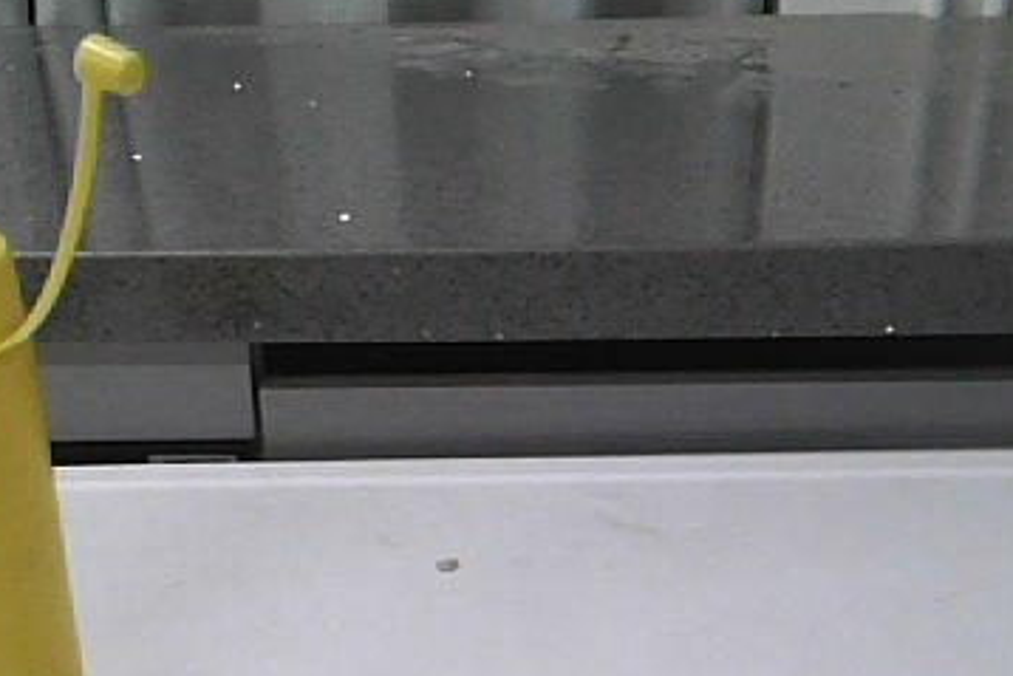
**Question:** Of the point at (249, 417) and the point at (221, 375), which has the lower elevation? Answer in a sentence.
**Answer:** It's the point at (249, 417).

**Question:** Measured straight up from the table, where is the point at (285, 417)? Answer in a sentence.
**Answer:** It's 1.6 centimetres up.

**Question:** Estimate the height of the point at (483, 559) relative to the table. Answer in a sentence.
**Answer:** Its height is 0.0 centimetres.

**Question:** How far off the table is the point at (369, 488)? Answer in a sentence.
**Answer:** Its height is 0.0 centimetres.

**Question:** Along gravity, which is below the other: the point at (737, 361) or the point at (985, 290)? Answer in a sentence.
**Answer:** The point at (737, 361) is lower.

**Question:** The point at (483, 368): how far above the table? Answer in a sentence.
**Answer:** It's 3.2 centimetres up.

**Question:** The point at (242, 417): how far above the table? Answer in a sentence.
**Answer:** Its height is 1.6 centimetres.

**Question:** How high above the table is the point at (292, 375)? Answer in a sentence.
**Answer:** It's 2.9 centimetres up.

